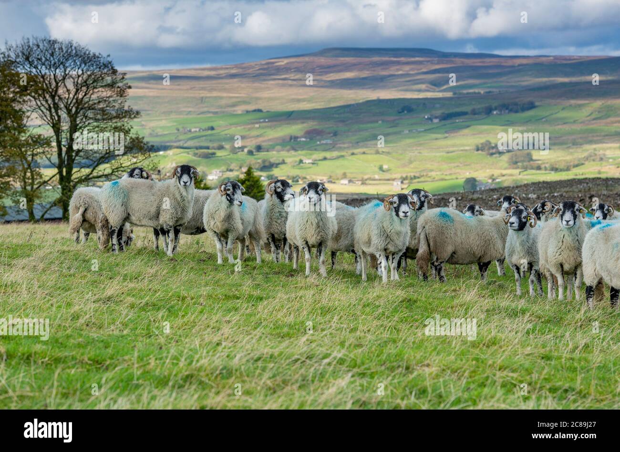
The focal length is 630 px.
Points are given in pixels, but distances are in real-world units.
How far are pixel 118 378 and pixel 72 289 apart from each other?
475 centimetres

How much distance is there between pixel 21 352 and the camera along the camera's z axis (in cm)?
749

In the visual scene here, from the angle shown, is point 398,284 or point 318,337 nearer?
point 318,337

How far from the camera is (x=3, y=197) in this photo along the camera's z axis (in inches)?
1356

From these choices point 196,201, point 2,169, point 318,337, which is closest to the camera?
point 318,337

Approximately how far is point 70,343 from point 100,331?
2.03ft

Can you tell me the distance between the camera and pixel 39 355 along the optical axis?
24.3ft

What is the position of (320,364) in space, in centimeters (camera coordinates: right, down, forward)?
(12, 168, 765)

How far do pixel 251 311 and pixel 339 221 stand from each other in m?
7.09

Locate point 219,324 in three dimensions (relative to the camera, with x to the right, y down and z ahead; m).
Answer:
(-1.31, 1.43, 9.15)

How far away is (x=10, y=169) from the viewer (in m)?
34.6

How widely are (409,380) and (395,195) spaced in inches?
319

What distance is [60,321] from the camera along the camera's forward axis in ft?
29.1

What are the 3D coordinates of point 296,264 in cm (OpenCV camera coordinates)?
(-34, 99, 1633)

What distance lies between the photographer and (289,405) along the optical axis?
6441 mm

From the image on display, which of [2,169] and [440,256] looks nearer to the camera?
[440,256]

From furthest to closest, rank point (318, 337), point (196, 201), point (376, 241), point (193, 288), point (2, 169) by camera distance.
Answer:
1. point (2, 169)
2. point (196, 201)
3. point (376, 241)
4. point (193, 288)
5. point (318, 337)

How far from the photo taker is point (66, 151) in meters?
39.1

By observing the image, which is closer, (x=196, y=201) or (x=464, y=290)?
(x=464, y=290)

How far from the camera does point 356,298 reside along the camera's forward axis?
11.6 m

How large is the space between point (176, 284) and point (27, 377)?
5254mm

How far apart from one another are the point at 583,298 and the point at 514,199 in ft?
13.8

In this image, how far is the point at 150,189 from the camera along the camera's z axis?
17.3 meters
